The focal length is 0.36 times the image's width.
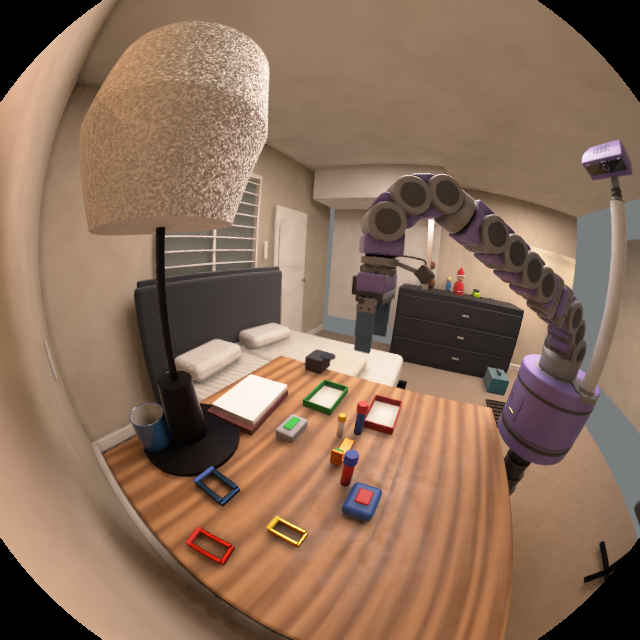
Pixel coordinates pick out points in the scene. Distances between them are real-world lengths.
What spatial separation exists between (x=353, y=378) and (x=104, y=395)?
5.788ft

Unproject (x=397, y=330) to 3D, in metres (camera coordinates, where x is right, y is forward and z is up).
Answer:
(1.065, 3.082, -0.144)

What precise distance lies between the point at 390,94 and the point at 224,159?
1.749m

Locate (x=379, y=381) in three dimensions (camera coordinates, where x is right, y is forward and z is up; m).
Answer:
(0.420, 1.572, -0.434)

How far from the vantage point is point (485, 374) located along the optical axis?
8.309ft

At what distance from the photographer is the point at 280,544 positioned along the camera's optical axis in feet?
0.829

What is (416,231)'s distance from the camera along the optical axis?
3.162 meters

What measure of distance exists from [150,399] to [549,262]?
5.196 m

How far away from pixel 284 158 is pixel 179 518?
321.8cm

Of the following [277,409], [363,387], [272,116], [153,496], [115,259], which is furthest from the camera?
[272,116]

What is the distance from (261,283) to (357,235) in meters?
2.059

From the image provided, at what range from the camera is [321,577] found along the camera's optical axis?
0.196 m

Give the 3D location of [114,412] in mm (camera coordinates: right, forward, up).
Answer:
(-1581, 1196, -712)

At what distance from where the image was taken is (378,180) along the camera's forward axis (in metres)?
2.566

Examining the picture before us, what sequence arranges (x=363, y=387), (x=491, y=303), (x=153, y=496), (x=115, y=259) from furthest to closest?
(x=491, y=303), (x=115, y=259), (x=363, y=387), (x=153, y=496)

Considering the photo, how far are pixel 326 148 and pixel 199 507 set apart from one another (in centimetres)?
303.5

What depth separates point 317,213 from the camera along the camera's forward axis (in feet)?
11.185

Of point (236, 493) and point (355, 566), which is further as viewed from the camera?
point (236, 493)

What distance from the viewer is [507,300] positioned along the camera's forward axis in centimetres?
272.7

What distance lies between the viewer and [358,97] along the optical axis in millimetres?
1172

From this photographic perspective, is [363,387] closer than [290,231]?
Yes

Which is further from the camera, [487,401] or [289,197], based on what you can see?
[289,197]

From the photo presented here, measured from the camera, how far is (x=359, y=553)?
9.44 inches
